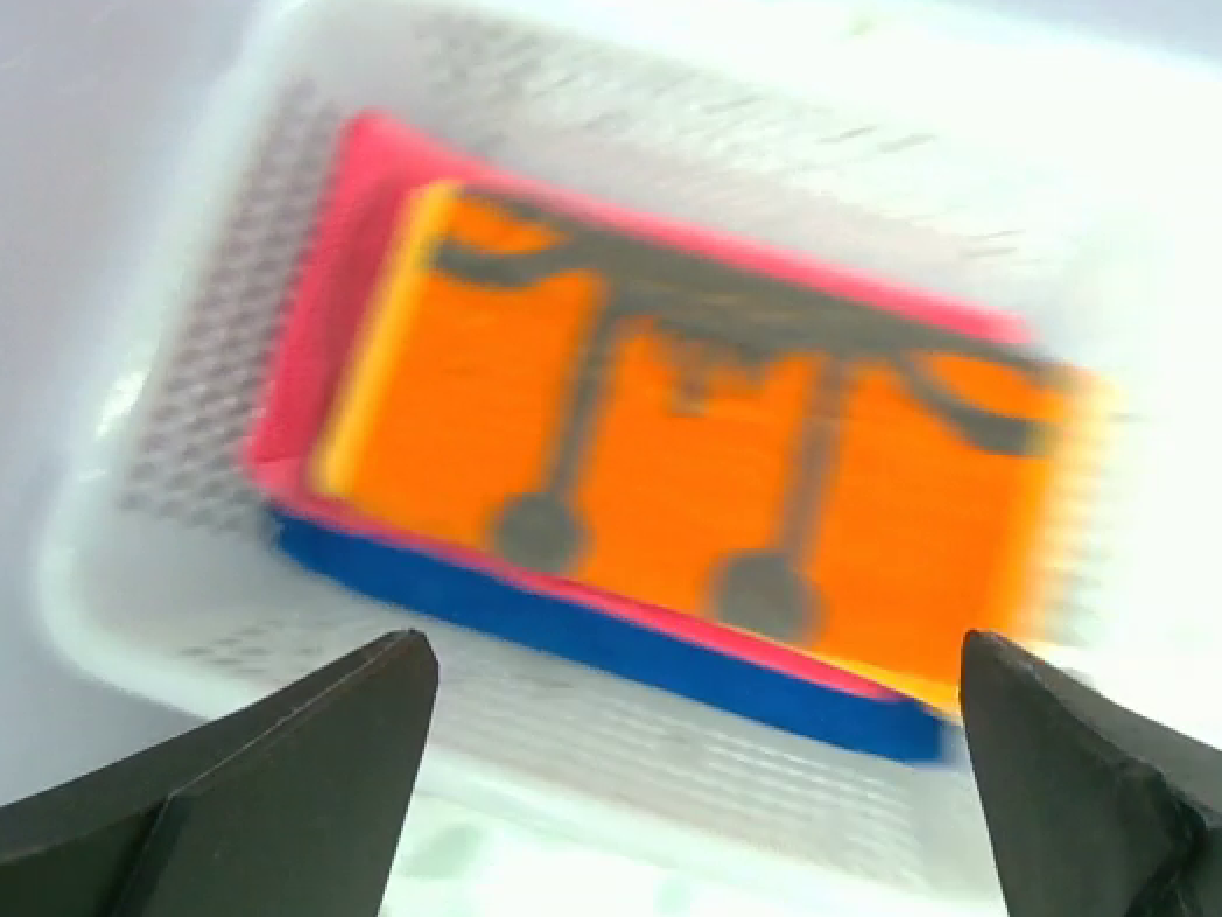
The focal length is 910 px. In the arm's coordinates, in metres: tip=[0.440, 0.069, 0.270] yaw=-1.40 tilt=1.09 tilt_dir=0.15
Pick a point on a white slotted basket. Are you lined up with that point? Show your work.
White slotted basket: pixel (171, 598)
Where the gripper would land if lowered vertically: (696, 694)
Gap right in the picture ≈ -0.189 m
Gap up in the picture ≈ 0.032 m
Picture right, in the arm's axes = (cos(yaw), sin(yaw)) = (cos(-1.40), sin(-1.40)) = (0.170, -0.985)
Picture up, in the arm's axes = (-sin(yaw), cos(yaw)) = (0.985, 0.170)
Move = gap right * picture right + gap up * picture up = -0.189 * (0.170, -0.985) + 0.032 * (0.985, 0.170) = (-0.001, 0.192) m
Goal = tip + move = (0.440, 0.069) + (-0.001, 0.192) = (0.439, 0.261) m
Distance to move = sqrt((-0.001)^2 + 0.192^2) = 0.192 m
Lined up (within 0.02 m)? 0.192 >= 0.02, so no
